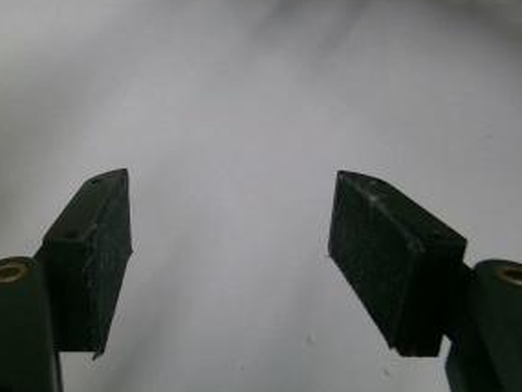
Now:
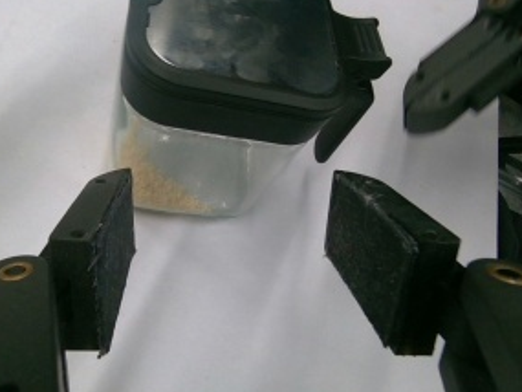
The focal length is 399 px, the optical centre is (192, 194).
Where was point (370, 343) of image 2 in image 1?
hidden
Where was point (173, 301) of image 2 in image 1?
[247, 211]
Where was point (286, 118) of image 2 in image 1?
moved
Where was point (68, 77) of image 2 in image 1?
[155, 10]
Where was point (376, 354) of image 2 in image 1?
hidden
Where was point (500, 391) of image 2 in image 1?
on the gripper
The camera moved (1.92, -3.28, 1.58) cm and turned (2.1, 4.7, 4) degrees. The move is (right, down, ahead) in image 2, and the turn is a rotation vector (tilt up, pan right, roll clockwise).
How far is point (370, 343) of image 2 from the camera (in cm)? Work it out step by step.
In image 1: hidden, so can't triangulate
Estimated depth ≈ 18.5 cm
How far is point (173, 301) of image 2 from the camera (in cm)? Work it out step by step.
In image 1: (247, 211)
Lens distortion: small
Corrected for the turn = (247, 211) rotated by (-2.1, -4.7, -4) degrees = (216, 223)
Disparity in y = 223 − 301 = -78 px
Pixels from centre = 223 − 194 = 29 px
Depth = (focal length × move down − pixels from centre × move ahead) ÷ disparity = (399 × (-3.28) − 29 × 1.58) ÷ (-78) = (-1308.72 − 45.82) ÷ (-78) = -1354.54 ÷ (-78) = 17.4 cm
